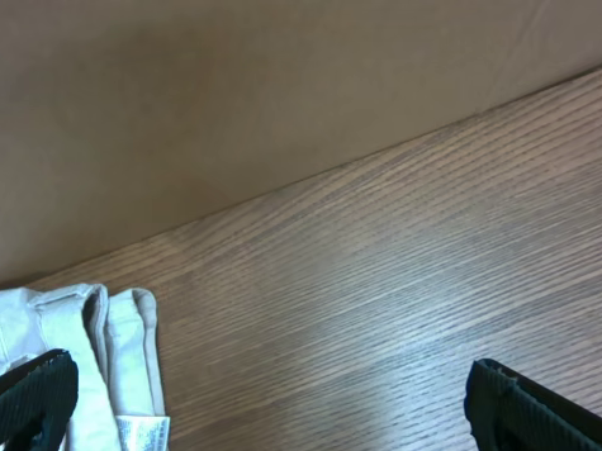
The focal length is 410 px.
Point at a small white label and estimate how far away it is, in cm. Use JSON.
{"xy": [143, 430], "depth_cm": 29.6}
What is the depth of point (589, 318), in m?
0.293
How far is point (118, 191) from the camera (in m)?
0.285
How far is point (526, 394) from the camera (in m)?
0.075
